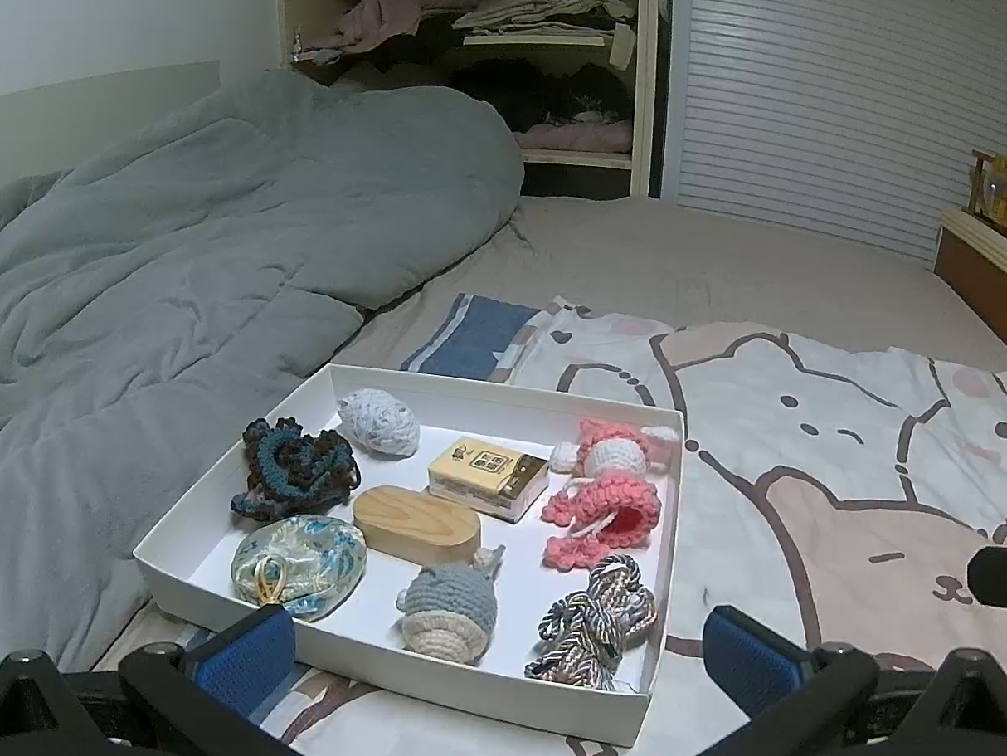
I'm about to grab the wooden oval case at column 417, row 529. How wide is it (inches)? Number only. 1.9
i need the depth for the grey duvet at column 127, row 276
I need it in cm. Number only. 52.6
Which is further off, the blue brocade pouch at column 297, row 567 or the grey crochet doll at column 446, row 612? blue brocade pouch
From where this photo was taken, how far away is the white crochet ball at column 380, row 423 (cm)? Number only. 46.7
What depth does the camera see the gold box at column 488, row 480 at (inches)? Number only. 16.6
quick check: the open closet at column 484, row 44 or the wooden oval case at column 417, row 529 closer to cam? wooden oval case
